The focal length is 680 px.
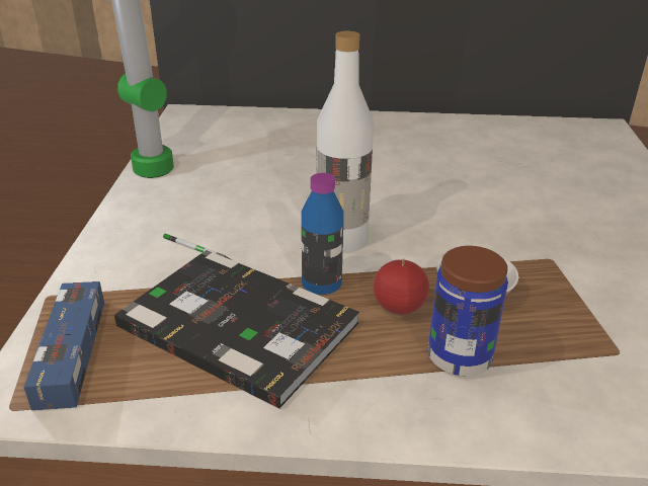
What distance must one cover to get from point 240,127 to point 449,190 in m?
0.451

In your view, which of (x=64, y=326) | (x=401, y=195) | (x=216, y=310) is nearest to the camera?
(x=64, y=326)

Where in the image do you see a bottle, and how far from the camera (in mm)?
(347, 142), 872 mm

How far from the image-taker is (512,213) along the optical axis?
1066 mm

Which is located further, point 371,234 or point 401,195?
point 401,195

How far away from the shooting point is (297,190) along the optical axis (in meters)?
1.120

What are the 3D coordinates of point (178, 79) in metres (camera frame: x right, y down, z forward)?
(-0.301, -0.339, 1.399)

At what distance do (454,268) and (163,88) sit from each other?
62.1 centimetres

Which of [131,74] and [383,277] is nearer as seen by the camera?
[383,277]

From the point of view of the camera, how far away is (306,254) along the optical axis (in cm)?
86.2

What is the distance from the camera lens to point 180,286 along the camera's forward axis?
869mm

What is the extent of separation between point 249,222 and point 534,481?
0.558 m

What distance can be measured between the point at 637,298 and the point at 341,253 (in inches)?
15.48

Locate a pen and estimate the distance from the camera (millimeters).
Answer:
(189, 244), 971 millimeters

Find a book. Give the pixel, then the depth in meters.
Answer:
(240, 325), 0.805 meters

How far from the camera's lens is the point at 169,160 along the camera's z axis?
1155 mm

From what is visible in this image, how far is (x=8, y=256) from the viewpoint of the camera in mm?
2490

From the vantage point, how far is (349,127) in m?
0.864

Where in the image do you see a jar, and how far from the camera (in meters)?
(467, 310), 0.705 meters

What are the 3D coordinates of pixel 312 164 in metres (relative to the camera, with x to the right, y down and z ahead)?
(-0.021, -0.140, 1.201)

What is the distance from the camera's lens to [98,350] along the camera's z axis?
2.600 feet
